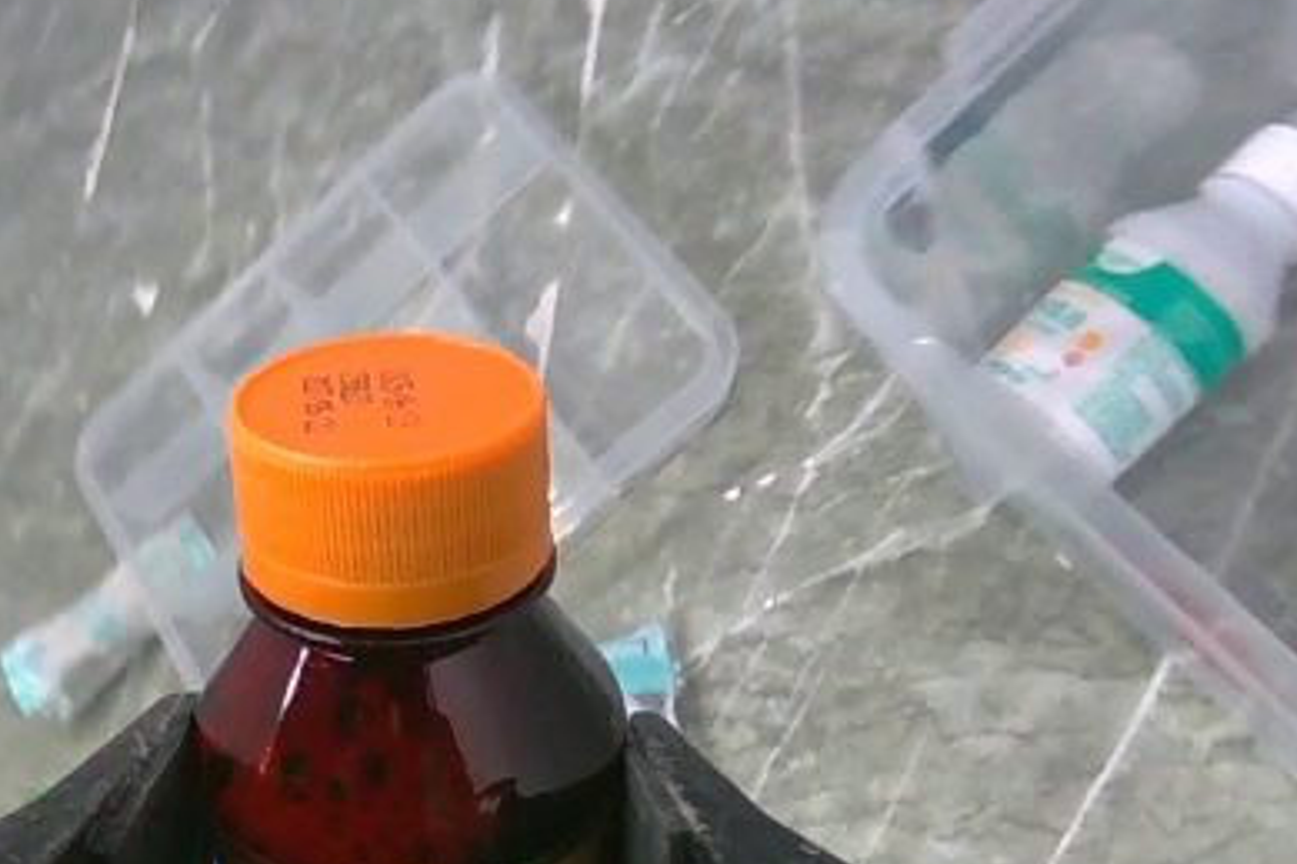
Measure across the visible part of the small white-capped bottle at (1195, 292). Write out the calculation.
Physical size ~ 4.3 cm
Edges: (1125, 219), (1252, 352)
Size in pixels = sqrt((1252 - 1125)**2 + (352 - 219)**2) = 184 px
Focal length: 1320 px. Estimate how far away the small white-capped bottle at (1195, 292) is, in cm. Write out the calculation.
Depth = focal length * physical size / size in pixels = 1320 * 4.3 / 184 = 30.8 cm
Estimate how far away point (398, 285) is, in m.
0.46
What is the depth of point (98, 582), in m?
0.50
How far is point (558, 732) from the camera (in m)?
0.12
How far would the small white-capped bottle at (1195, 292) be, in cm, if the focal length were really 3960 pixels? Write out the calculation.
Depth = focal length * physical size / size in pixels = 3960 * 4.3 / 184 = 92.5 cm
